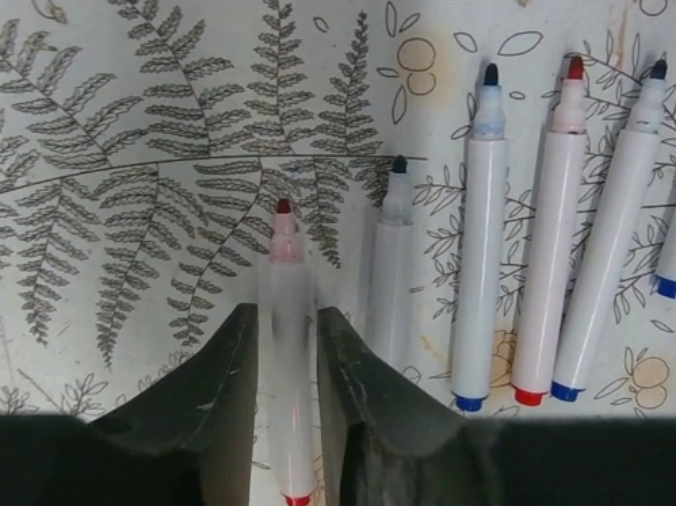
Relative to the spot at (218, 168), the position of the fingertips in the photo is lower.
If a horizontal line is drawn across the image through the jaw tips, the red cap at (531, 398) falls below it.
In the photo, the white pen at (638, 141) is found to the right of the gripper.
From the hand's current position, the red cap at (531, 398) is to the right.
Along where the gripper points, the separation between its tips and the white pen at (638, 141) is 1 in.
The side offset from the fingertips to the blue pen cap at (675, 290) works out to 4 in to the right.
